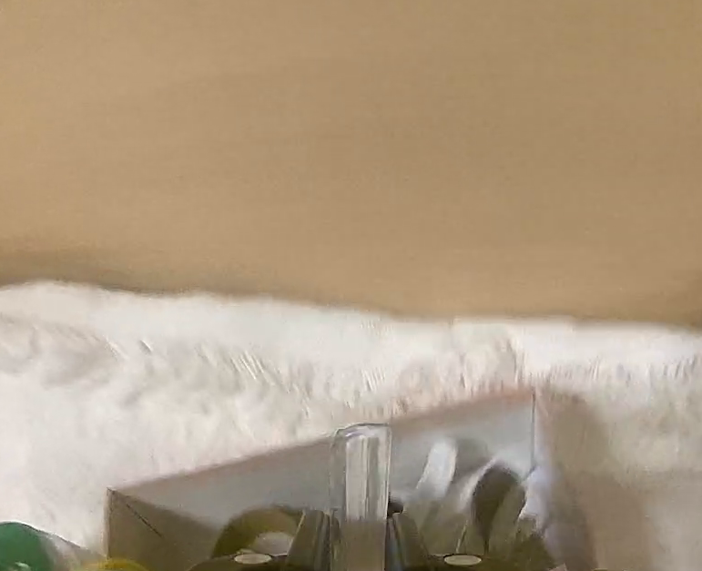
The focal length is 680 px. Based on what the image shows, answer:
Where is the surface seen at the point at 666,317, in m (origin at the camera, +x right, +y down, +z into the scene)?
(0.138, 0.011, 0.276)

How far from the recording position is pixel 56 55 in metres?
0.249

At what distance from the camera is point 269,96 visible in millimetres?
249

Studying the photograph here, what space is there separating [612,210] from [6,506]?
34.0 cm

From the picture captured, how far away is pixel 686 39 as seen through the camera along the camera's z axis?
0.638 feet

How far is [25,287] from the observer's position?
333 millimetres

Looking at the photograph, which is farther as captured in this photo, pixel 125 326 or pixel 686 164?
pixel 125 326

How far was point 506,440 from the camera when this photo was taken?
11.03 inches

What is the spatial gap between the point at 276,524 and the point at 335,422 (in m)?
0.055

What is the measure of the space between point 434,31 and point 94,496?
26.7 centimetres

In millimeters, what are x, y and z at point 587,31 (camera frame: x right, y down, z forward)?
(76, -85, 203)

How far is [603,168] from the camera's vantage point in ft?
0.782

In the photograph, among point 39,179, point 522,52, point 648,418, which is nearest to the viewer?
point 522,52

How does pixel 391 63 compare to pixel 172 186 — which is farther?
pixel 172 186

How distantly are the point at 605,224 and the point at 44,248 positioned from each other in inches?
10.81

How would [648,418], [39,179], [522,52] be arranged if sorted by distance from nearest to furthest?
[522,52] < [648,418] < [39,179]

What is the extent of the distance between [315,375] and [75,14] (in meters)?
0.189

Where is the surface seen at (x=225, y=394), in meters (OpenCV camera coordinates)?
(-0.059, 0.050, 0.311)

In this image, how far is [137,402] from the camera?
0.319 metres

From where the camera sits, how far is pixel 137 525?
0.924ft

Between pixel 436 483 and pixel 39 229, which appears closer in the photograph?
pixel 436 483

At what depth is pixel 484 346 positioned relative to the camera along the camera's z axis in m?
0.293

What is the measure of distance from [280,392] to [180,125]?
0.128m
